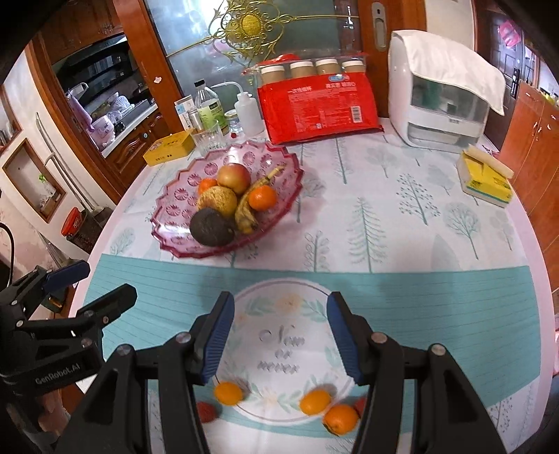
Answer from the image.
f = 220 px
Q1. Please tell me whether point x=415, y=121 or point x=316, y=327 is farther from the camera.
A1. point x=415, y=121

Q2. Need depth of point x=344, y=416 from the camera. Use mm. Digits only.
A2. 162

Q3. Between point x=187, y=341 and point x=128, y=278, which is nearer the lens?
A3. point x=187, y=341

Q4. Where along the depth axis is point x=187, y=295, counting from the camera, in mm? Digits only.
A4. 315

